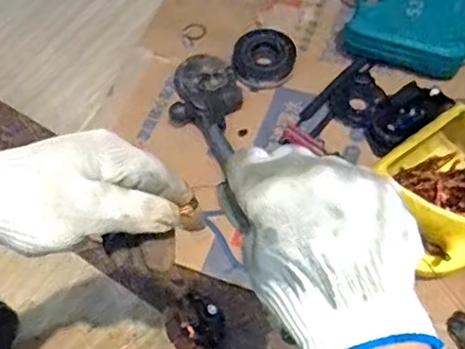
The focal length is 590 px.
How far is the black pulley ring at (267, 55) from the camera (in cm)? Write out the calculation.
Edge pixels: (231, 59), (296, 59)
Real size: about 10.9 cm
Size in pixels = 296 - 231 = 65 px
Distance = focal length * real size / size in pixels = 590 * 10.9 / 65 = 98.9 cm
